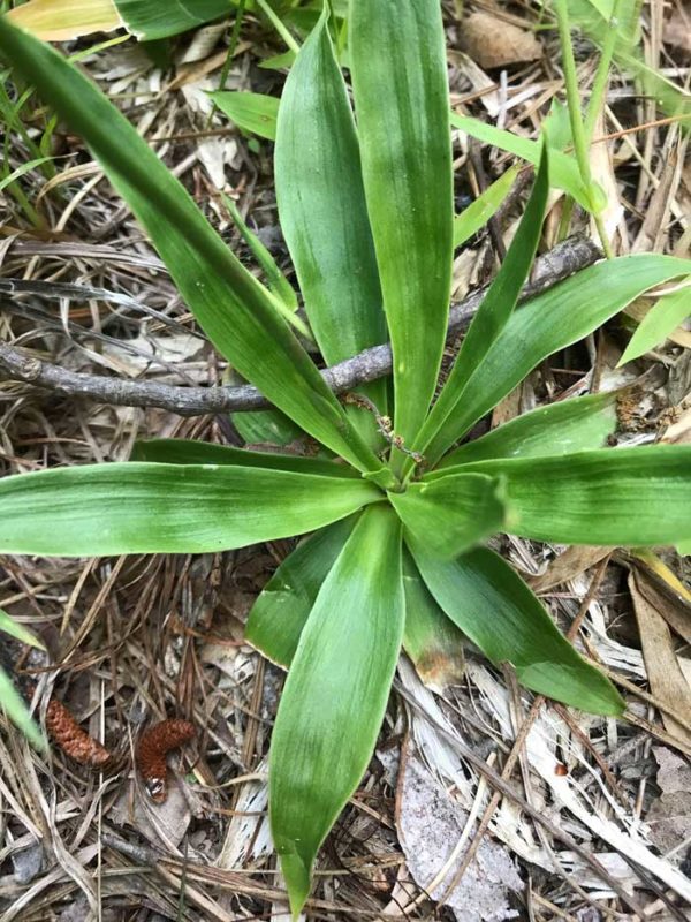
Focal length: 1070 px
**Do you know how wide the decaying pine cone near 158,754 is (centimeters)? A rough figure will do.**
1 cm.

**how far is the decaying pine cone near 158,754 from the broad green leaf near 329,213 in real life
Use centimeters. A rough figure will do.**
16 cm.

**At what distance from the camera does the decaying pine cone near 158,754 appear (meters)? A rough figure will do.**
0.31 m.

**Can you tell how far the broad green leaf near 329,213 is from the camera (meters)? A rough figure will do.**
0.30 m.

